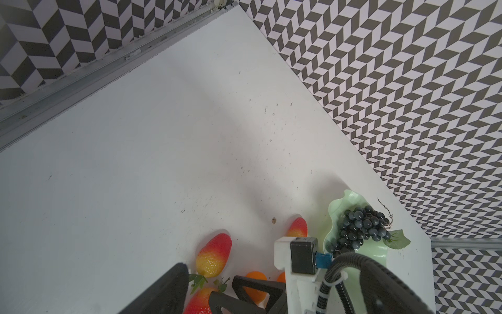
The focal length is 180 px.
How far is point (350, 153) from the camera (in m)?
0.569
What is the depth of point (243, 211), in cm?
31.3
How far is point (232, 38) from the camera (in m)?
0.417
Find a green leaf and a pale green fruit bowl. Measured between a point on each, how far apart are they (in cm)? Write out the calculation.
Green leaf: pixel (400, 242), depth ≈ 37.6 cm
Pale green fruit bowl: pixel (374, 249), depth ≈ 41.8 cm
Difference in the image plane ≈ 4.4 cm
Depth difference = 41.8 − 37.6 = 4.2 cm
Total distance = √(difference in the image plane² + depth difference²) = √(4.4² + 4.2²) = 6.1 cm
